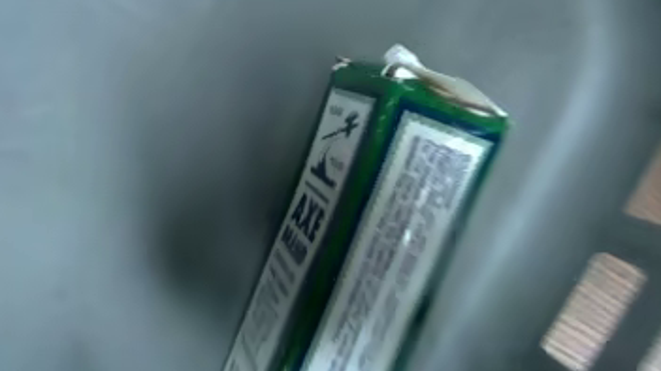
The camera sees the point at (115,130) at a depth of 126 millimeters.
From the look of it, the point at (594,317) is 134 millimeters from the camera.
The point at (614,258) lies at roughly 136 millimeters from the camera.
Straight-line distance, the point at (125,142) to the point at (614,258): 108 millimeters.
In camera coordinates, the point at (125,142) has a depth of 127 millimeters.
The range from the camera to the point at (496,38) is 142 millimeters.
Seen from the camera, the point at (571,89) lies at a depth of 149 millimeters.
